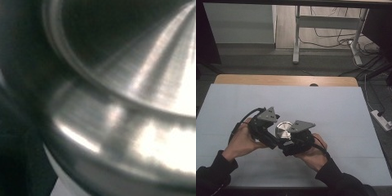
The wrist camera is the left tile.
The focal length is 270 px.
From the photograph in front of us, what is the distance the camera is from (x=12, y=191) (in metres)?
0.078

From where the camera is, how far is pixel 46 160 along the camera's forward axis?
0.268 feet

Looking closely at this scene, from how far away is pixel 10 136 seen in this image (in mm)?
73

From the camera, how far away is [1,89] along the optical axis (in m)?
0.228
